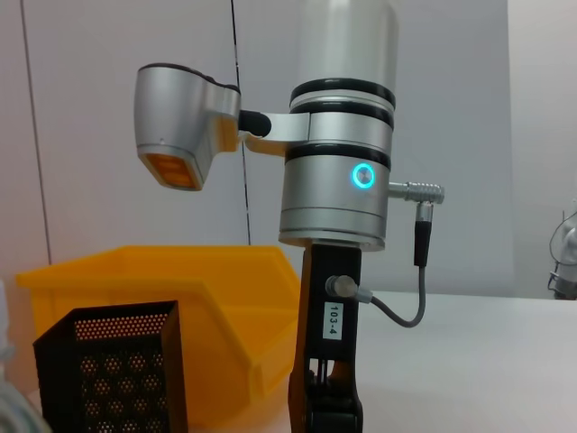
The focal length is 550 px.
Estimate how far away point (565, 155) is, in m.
2.16
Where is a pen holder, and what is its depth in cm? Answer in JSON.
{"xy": [109, 371], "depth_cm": 31.2}
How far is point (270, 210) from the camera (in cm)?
87.7
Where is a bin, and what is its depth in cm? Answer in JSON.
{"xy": [208, 308], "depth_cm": 39.4}
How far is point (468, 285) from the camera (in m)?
0.78
